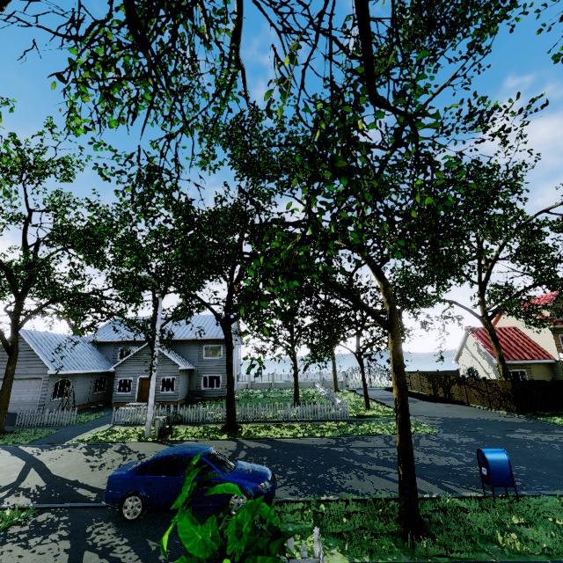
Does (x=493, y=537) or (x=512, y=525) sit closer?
(x=493, y=537)

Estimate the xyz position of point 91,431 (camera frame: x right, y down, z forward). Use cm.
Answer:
(-1150, 910, 1708)

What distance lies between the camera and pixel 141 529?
679cm

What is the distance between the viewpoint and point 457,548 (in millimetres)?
5742

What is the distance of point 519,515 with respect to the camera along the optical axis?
696 cm

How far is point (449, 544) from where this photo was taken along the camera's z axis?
582 cm

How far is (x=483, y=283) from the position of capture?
24.6 m

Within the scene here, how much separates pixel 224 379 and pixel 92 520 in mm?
22090

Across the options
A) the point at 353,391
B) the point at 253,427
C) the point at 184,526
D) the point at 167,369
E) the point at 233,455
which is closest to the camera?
the point at 184,526

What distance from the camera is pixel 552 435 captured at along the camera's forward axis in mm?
14250

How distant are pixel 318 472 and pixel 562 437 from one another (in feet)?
42.5

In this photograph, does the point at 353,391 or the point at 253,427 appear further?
the point at 353,391

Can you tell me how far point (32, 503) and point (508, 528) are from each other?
12.9m

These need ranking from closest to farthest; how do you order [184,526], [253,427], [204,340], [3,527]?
[184,526], [3,527], [253,427], [204,340]

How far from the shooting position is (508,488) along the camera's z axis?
8.58 meters

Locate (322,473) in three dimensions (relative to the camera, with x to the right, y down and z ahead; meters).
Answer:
(1.46, 6.88, 10.07)

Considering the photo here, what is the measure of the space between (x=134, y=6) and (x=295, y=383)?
23.9 metres

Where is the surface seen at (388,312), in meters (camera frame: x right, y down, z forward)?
(3.05, 0.89, 8.02)

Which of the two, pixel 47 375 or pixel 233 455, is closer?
pixel 233 455

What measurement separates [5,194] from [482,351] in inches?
1371

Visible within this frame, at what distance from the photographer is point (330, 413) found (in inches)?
796

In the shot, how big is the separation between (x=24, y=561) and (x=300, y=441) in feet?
35.7

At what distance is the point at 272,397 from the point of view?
30359mm
